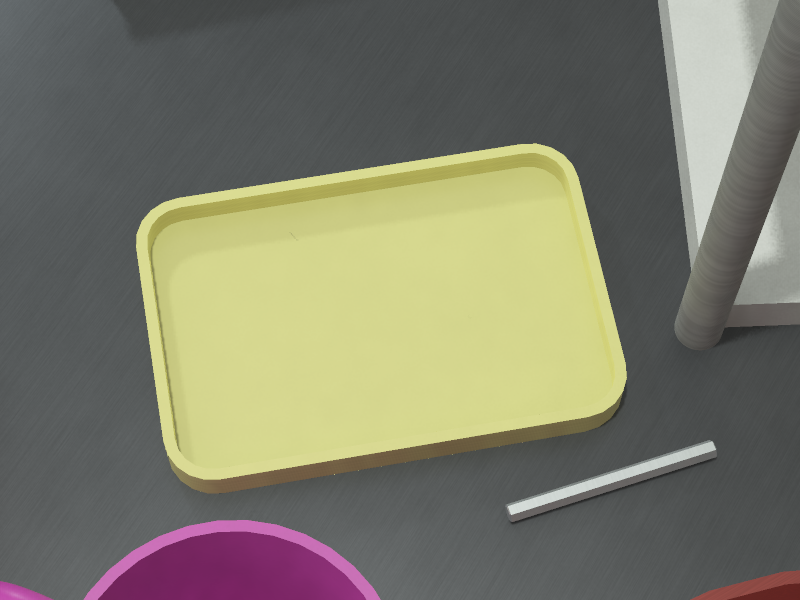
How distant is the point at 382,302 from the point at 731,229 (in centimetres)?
12.1

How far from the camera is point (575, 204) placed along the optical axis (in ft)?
1.963

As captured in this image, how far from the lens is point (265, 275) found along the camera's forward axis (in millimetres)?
597

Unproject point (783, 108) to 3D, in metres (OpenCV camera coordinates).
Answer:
(0.092, -0.046, 0.462)

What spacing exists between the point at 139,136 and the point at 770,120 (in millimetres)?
232

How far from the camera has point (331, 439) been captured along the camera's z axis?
0.574 meters

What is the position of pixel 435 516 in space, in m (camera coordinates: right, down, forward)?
(0.010, 0.063, 0.567)

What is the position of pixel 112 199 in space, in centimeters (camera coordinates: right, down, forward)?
(-9.1, -3.2, 61.2)

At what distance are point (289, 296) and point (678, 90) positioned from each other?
14.0 centimetres

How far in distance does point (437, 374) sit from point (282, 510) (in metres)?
0.062

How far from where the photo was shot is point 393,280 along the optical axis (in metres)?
0.597

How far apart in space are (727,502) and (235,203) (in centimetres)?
17.6

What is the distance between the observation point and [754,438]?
578 mm

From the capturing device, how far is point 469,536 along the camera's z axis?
0.565 meters

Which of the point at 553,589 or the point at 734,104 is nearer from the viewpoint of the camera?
the point at 553,589

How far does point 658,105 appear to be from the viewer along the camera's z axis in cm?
62.8

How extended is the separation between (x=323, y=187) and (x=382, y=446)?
0.089m

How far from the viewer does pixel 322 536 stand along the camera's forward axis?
564 millimetres

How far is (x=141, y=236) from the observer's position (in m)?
0.593
